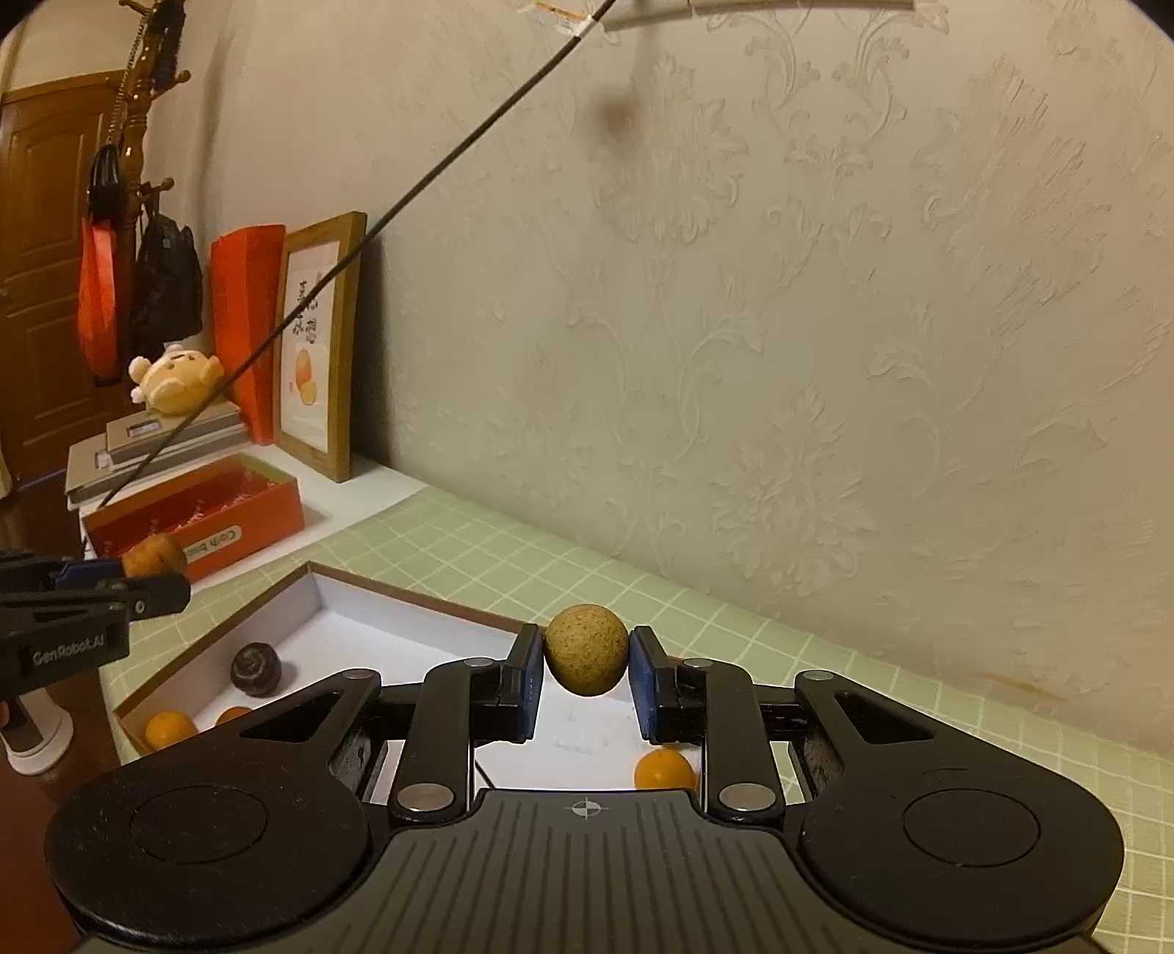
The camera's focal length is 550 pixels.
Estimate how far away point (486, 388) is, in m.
0.574
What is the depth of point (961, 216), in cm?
25.6
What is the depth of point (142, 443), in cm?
66.7
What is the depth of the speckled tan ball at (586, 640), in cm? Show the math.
Physical size ≈ 2.4 cm
Edge pixels: (586, 603), (586, 696)
Size in pixels = 696 - 603 = 93 px
Depth = focal length × physical size / size in pixels = 550 × 2.4 / 93 = 14.2 cm
